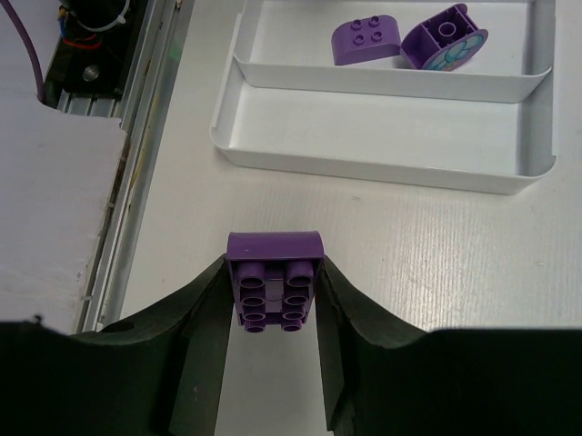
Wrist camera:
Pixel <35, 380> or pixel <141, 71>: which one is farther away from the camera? pixel <141, 71>
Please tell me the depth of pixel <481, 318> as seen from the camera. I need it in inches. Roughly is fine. 11 in
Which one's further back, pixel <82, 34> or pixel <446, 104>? pixel <82, 34>
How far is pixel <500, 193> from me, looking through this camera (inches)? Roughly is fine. 11 in
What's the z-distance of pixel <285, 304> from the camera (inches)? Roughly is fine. 6 in
